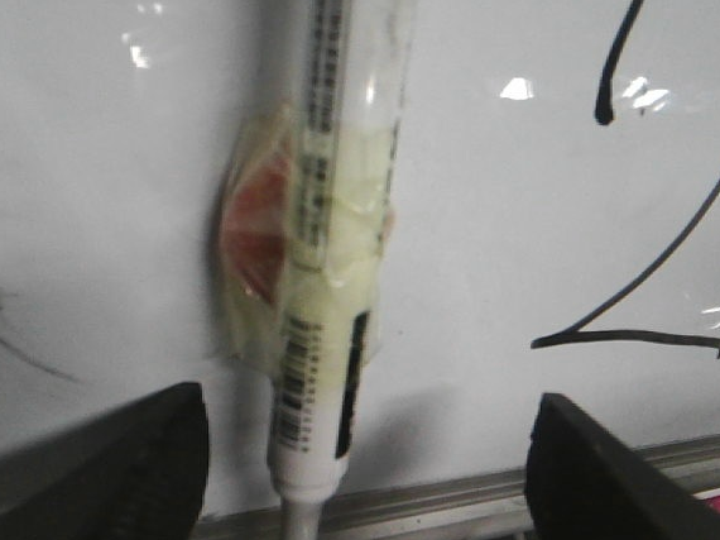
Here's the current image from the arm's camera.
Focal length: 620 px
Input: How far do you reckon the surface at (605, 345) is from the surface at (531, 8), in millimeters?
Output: 86 mm
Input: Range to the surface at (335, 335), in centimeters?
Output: 9 cm
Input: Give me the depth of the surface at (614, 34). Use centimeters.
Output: 12 cm
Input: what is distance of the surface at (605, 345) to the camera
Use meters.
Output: 0.15 m
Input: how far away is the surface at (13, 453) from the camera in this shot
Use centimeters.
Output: 11 cm
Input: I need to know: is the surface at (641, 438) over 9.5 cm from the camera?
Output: yes
